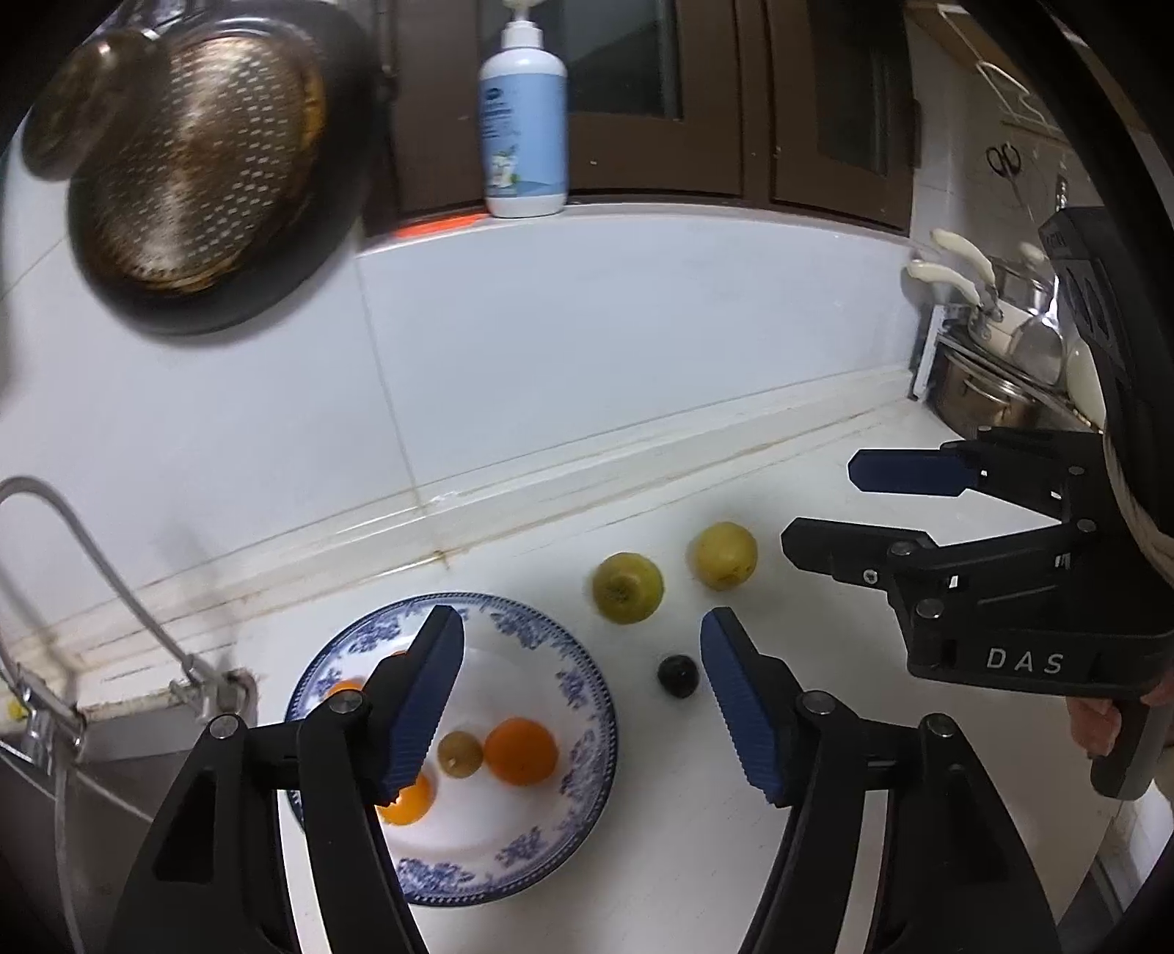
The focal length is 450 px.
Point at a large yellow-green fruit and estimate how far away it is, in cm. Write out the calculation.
Position in the image: (723, 551)
Edge pixels: (700, 580), (748, 531)
Apparent size = √((748 − 700)² + (580 − 531)²) = 69 px
Actual size ≈ 4.9 cm
Distance from the camera = focal length × actual size / apparent size = 450 × 4.9 / 69 = 32.0 cm
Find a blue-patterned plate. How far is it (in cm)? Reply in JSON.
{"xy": [486, 839], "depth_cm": 18.5}
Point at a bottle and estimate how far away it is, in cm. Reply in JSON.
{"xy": [515, 187], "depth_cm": 24.6}
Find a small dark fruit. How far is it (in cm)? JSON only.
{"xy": [679, 677], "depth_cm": 24.9}
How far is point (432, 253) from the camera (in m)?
0.242
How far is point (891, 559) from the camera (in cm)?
9.5
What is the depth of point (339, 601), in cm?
32.6
